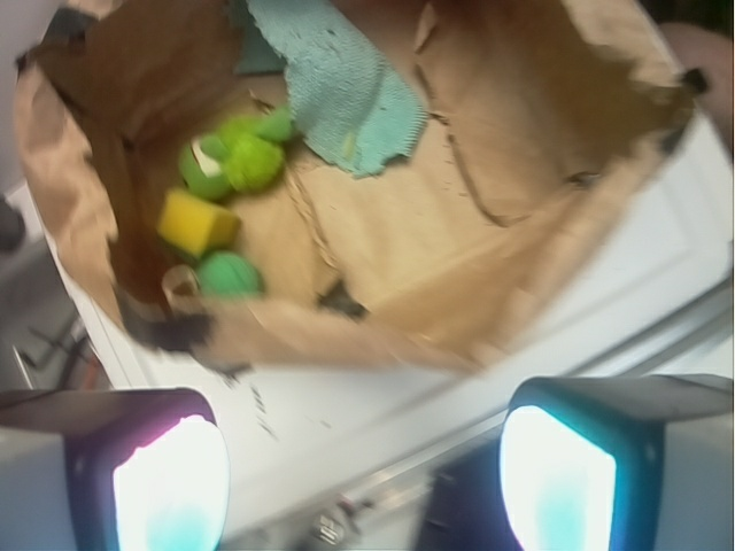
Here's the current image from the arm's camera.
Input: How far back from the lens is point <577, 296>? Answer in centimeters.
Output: 23.2 cm.
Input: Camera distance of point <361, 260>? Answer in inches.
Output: 9.3 in.
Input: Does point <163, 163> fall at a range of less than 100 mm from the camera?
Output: No.
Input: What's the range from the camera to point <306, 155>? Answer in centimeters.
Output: 24.6 cm.
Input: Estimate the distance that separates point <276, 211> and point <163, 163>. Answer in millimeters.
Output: 81 mm.
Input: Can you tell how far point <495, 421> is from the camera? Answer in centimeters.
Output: 23.7 cm.
